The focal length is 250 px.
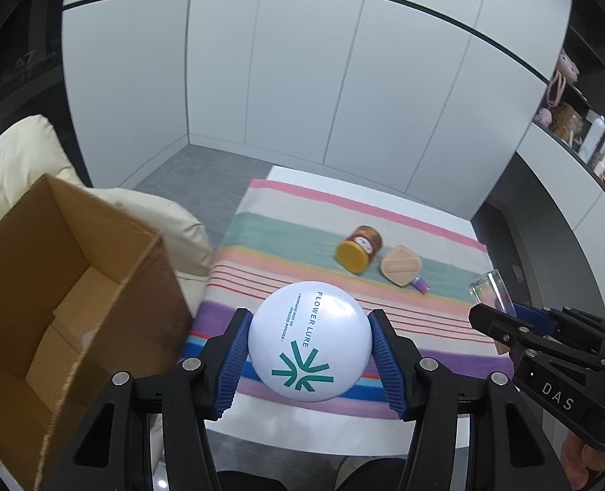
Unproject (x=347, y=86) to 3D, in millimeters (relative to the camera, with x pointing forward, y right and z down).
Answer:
(976, 202, -727)

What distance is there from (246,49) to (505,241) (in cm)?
196.6

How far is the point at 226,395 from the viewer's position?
0.071 metres

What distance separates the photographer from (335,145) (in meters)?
1.221

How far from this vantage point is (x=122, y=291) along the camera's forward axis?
0.511ft

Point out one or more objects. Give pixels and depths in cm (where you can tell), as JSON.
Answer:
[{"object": "striped cloth", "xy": [269, 236], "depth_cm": 43.6}, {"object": "round white powder compact", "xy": [310, 341], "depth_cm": 10.2}, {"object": "open cardboard box", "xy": [62, 298]}]

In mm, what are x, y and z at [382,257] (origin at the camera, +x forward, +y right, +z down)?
(447, 145, 21)

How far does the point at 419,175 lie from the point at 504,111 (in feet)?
1.932

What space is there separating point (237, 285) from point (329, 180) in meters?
0.341

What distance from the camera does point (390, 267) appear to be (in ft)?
1.328

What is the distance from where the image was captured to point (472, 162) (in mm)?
1007

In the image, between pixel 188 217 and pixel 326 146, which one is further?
pixel 326 146

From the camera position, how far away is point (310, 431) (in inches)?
9.71

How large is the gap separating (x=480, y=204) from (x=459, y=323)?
1104 mm

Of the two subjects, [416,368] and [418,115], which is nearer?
[416,368]

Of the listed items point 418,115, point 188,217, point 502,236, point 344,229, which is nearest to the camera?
point 188,217

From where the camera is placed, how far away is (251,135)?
51.85 inches

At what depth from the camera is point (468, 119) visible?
0.870 meters
